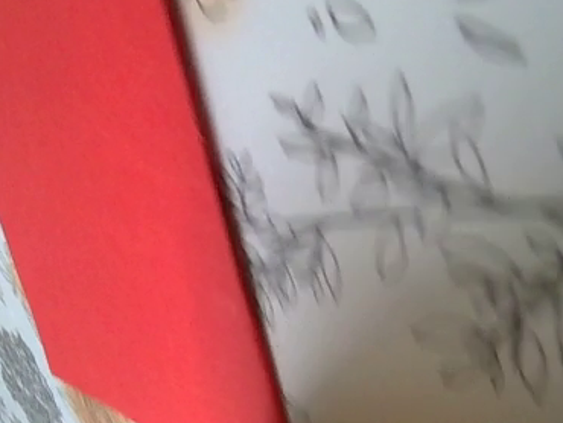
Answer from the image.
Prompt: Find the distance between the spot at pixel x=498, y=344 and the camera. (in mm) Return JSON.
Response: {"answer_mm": 58}

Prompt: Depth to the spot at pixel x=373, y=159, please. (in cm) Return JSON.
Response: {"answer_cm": 6.1}

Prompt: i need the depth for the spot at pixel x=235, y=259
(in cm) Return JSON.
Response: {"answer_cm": 8.3}

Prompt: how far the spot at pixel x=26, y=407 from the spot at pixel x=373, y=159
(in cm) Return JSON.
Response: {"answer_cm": 19.7}

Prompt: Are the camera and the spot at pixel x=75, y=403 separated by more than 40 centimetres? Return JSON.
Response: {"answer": false}

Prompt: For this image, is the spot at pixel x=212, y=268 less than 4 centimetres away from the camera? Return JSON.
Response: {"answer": false}

